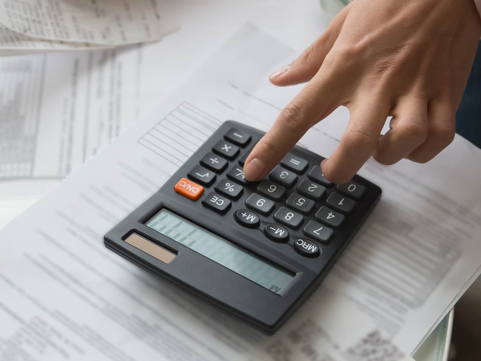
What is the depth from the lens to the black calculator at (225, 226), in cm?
37.5
